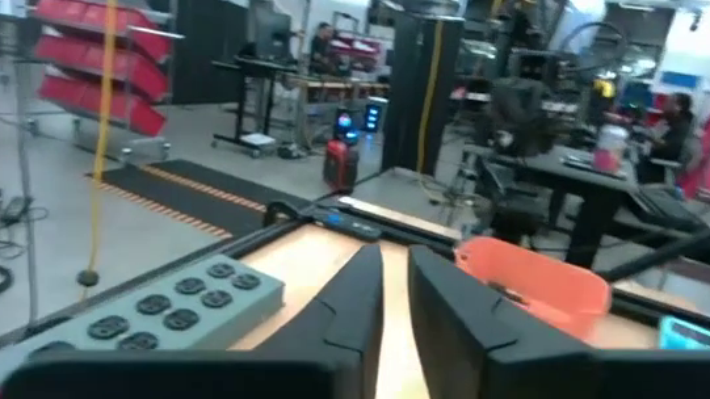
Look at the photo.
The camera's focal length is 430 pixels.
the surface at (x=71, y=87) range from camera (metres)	3.69
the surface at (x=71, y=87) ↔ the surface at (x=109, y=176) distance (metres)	1.04
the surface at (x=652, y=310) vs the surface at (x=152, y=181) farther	surface at (x=152, y=181)
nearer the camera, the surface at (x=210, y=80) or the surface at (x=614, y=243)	surface at (x=614, y=243)
